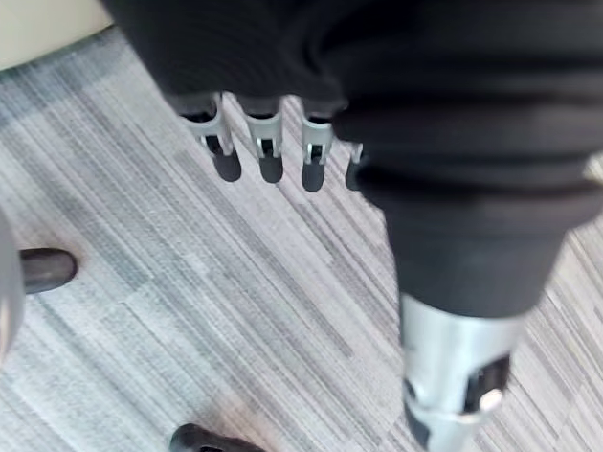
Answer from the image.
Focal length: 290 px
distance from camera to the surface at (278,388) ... 525mm
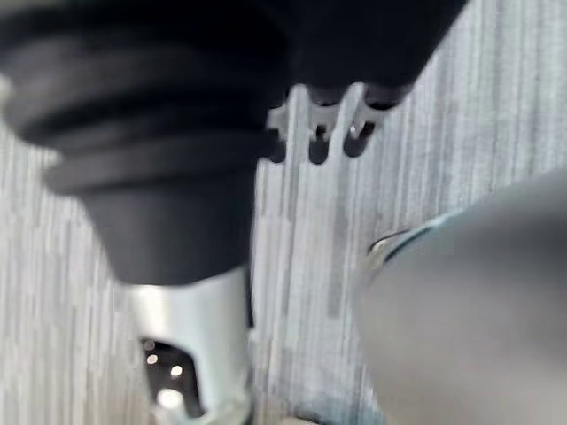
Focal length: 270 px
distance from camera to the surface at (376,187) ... 563mm
